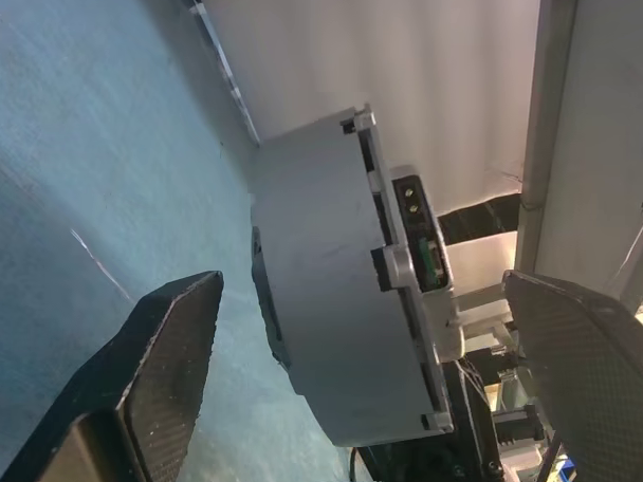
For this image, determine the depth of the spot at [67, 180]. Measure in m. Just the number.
0.179
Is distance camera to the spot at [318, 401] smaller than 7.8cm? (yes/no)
no
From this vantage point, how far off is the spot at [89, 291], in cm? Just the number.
16.8
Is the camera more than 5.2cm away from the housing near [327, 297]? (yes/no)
yes
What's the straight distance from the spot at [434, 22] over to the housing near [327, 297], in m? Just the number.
0.627
